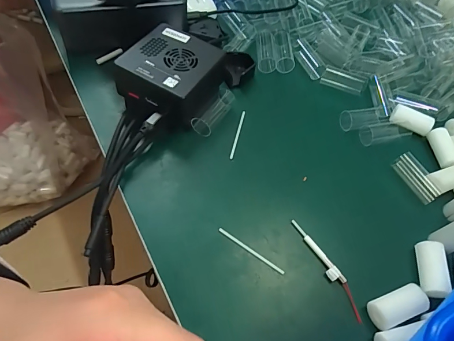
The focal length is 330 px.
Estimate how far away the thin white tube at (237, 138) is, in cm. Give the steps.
Edge pixels: (244, 110), (230, 159)
Actual size ≈ 5.0 cm
Apparent size = √((244 - 230)² + (159 - 110)²) = 51 px
Distance = focal length × actual size / apparent size = 330 × 5.0 / 51 = 32.4 cm
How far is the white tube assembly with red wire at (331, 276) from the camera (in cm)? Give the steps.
Edge pixels: (291, 219), (361, 322)
Actual size ≈ 9.8 cm
Apparent size = √((361 - 291)² + (322 - 219)²) = 125 px
Distance = focal length × actual size / apparent size = 330 × 9.8 / 125 = 25.9 cm
